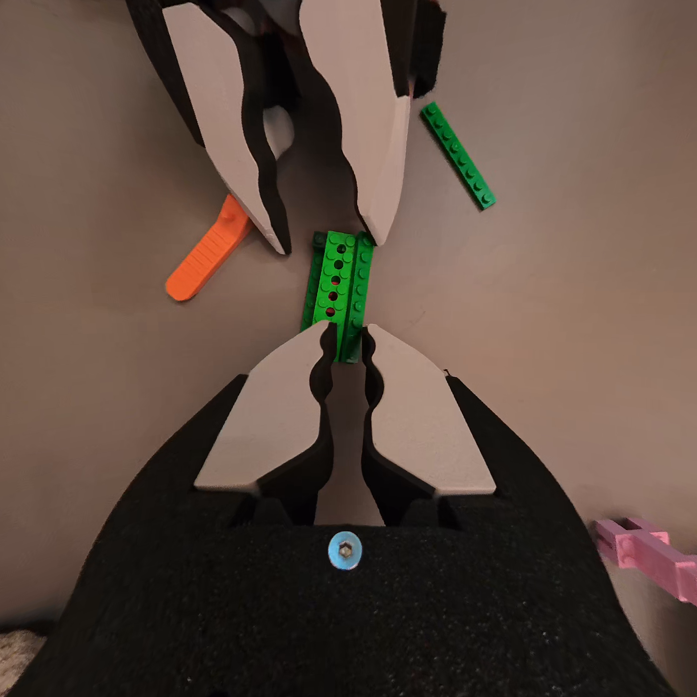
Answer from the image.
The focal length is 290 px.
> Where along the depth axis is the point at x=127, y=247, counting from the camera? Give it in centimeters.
About 17.0 cm
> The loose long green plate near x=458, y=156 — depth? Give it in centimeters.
About 15.7 cm
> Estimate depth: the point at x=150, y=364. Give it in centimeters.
About 16.9 cm
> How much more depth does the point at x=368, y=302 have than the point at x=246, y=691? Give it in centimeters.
About 12.6 cm
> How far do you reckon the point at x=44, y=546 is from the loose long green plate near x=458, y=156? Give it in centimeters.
About 32.2 cm
